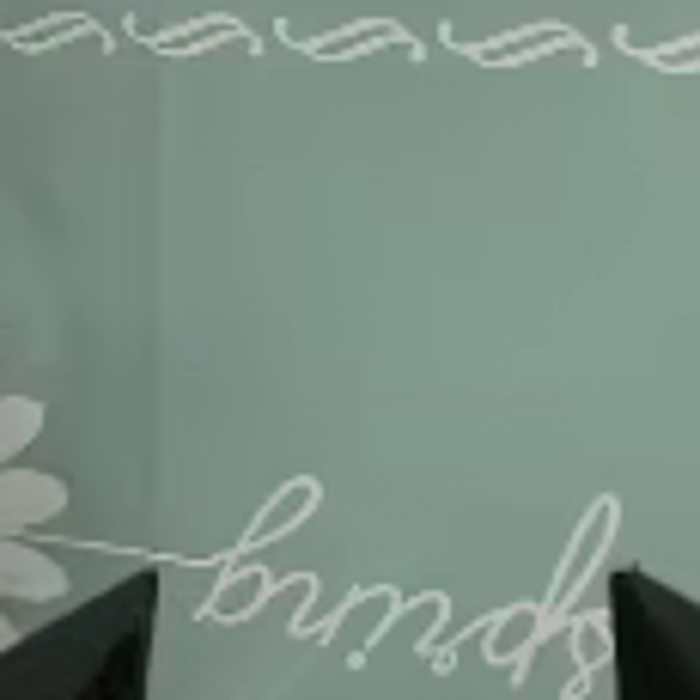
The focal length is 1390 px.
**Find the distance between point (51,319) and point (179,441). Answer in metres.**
0.042m

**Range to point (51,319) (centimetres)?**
32.7cm

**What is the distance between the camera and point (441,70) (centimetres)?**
28.5cm

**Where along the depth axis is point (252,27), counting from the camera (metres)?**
0.297m

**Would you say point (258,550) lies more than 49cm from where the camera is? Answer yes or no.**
no

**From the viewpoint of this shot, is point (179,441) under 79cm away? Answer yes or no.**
yes

